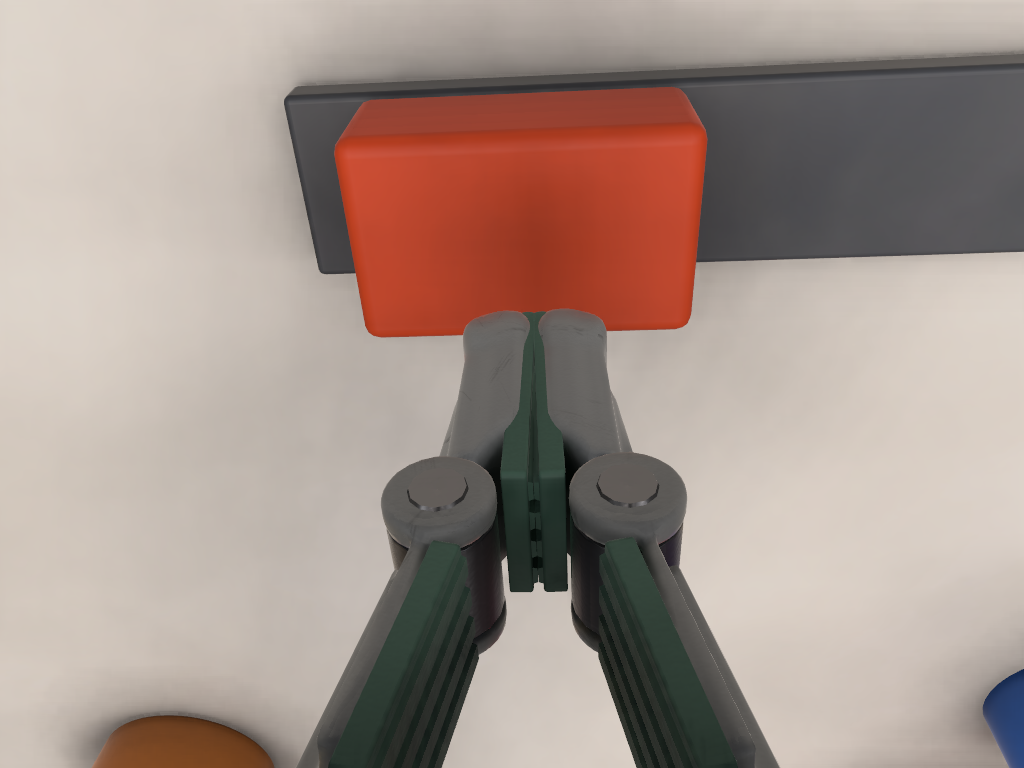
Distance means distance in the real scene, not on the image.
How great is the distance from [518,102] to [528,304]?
0.153 feet

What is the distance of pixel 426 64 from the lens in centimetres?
20.3

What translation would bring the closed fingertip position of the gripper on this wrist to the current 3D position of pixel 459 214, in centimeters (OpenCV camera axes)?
(-1.6, -4.2, 3.8)

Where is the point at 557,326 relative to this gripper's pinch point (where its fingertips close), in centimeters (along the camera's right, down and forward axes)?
(0.3, -1.4, -0.4)

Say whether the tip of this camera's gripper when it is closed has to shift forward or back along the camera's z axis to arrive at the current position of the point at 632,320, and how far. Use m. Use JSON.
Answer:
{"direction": "forward", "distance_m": 0.052}

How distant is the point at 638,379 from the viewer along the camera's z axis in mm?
257

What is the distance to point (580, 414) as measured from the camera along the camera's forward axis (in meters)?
0.114

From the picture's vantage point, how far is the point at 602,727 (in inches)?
14.63

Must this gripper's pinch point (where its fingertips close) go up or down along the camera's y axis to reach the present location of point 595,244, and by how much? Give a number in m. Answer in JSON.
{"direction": "up", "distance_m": 0.036}

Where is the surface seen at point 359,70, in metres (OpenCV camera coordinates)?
(-0.039, -0.081, 0.204)

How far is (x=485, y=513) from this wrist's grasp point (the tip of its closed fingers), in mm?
40

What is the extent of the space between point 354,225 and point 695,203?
75 millimetres

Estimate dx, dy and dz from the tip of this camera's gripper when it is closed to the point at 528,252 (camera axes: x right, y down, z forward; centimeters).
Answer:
(0.0, -3.4, 4.2)

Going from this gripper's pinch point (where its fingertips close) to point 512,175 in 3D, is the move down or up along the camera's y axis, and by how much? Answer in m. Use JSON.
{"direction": "up", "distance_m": 0.049}

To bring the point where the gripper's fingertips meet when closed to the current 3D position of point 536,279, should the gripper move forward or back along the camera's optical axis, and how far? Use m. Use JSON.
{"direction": "forward", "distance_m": 0.046}

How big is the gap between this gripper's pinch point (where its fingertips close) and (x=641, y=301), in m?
0.060

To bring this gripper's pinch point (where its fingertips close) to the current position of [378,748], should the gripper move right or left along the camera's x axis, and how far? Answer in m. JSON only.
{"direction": "left", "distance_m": 0.017}

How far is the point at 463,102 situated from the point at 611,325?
63 mm

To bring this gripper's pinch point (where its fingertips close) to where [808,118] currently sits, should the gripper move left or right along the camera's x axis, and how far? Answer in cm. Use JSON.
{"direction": "right", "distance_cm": 7.0}

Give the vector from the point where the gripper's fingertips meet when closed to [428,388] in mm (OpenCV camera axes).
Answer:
(-32, -3, 125)
